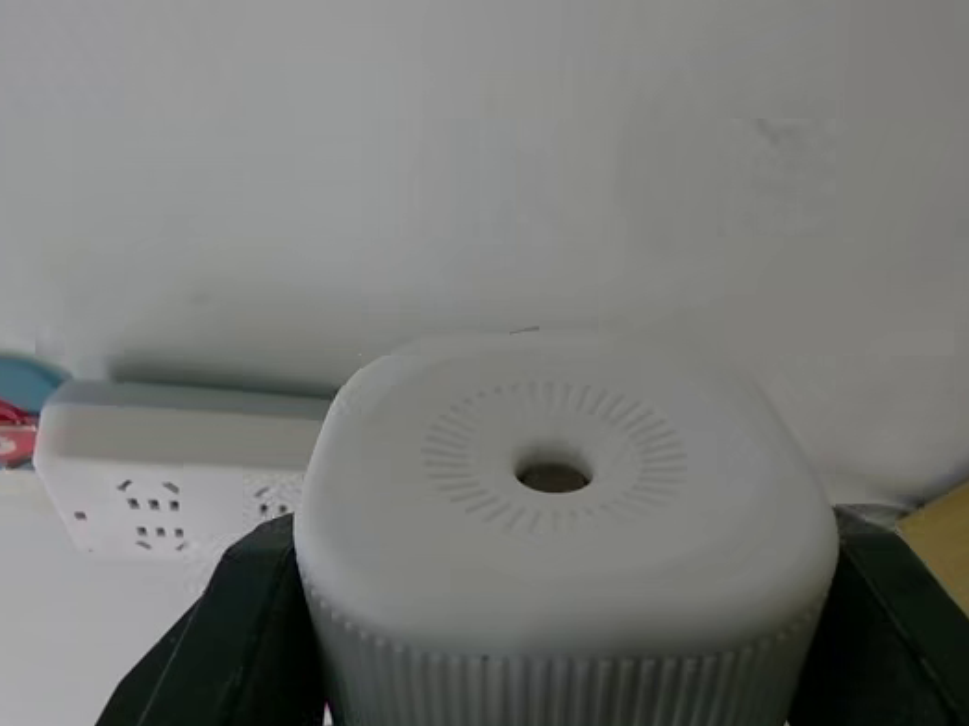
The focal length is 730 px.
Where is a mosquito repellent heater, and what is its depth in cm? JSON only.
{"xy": [567, 541], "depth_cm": 6.8}
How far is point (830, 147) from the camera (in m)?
0.17
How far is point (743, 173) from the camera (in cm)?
17.8
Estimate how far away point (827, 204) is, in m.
0.19
